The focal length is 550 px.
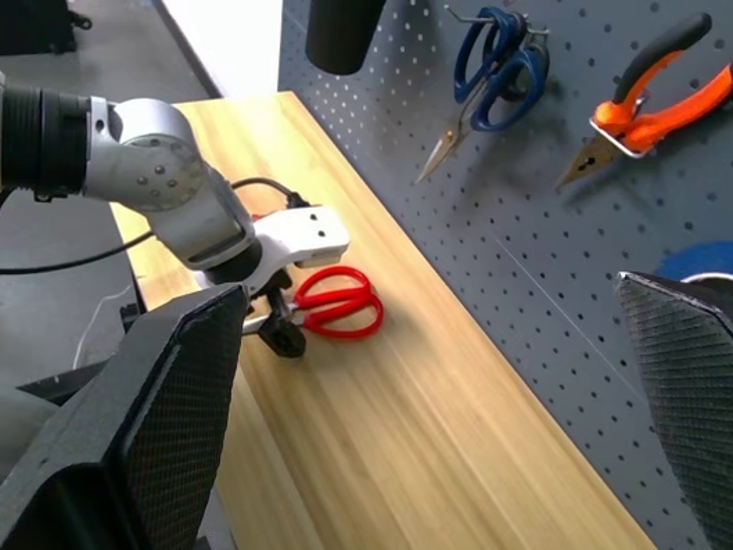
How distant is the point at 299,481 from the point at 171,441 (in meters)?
0.394

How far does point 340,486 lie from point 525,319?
0.222 m

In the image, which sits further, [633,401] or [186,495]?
[633,401]

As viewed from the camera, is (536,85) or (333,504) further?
(333,504)

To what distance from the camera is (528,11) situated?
382 mm

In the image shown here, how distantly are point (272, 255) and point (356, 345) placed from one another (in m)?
0.152

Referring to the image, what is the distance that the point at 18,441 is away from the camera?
1.434 ft

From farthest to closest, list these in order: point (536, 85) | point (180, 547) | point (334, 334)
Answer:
point (334, 334)
point (536, 85)
point (180, 547)

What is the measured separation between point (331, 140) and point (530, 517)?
52.8cm

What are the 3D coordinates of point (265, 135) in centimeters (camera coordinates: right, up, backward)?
(-13.5, 18.9, -73.3)

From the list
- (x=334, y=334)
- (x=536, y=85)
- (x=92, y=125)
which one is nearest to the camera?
(x=92, y=125)

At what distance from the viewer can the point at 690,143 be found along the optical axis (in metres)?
0.311

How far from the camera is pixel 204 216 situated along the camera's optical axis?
1.184 feet

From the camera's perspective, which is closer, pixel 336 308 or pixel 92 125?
pixel 92 125

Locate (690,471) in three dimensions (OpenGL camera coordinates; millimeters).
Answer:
(50, -30, -82)

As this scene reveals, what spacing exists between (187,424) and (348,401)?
424 millimetres

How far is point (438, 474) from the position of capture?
1.491ft

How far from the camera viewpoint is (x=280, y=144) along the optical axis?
0.724 metres

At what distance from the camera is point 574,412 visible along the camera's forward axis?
48.2 cm

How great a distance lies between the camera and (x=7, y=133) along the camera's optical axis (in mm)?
282

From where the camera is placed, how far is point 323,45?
51.3 cm

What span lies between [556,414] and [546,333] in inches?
3.18

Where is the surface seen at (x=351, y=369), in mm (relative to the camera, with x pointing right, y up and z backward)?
(-14, -87, -512)
